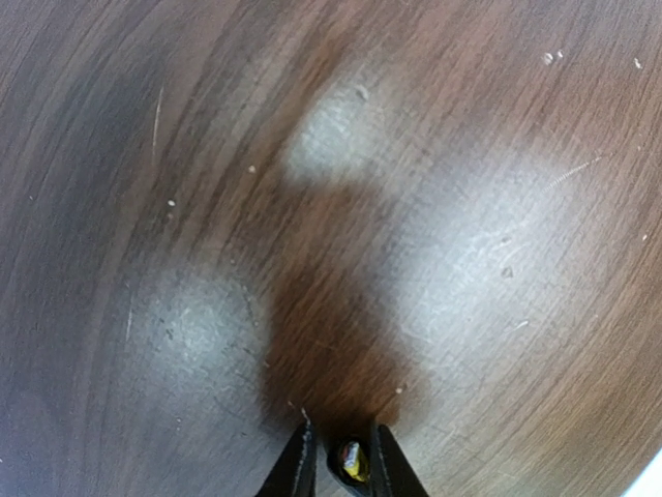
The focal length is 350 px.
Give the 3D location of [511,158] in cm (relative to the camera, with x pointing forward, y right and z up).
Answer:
(8.2, 4.5, 2.6)

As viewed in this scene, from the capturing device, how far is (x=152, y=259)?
0.082 metres

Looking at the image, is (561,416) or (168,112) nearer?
(168,112)

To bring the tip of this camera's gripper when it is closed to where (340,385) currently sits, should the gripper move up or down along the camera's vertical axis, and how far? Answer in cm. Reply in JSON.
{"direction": "up", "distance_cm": 1.8}

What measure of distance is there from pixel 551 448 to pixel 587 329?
0.050 metres

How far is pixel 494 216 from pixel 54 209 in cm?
12.5

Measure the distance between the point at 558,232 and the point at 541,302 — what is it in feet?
0.069

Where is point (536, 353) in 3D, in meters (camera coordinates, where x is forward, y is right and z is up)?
(0.093, 0.061, -0.029)

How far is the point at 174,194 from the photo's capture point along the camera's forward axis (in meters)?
0.080

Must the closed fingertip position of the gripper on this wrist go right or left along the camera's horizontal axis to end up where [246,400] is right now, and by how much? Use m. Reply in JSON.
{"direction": "left", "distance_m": 0.028}

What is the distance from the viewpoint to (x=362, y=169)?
0.081 m

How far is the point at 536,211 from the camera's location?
0.279ft

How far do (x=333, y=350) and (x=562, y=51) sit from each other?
4.34 inches

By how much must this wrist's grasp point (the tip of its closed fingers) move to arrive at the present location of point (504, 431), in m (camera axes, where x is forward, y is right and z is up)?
(0.005, 0.054, -0.005)

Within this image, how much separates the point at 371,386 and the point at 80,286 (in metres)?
0.090

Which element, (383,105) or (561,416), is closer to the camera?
(383,105)

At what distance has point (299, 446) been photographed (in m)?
0.078

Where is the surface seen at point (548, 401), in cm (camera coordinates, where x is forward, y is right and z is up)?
(9.7, 7.1, -4.8)

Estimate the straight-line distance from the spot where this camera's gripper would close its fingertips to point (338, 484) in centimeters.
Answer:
2.1

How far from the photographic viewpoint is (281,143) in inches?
3.11

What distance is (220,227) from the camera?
0.082 m

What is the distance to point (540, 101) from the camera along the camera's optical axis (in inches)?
3.13

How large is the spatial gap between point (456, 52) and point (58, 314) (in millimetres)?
138

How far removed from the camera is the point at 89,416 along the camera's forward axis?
3.57 inches
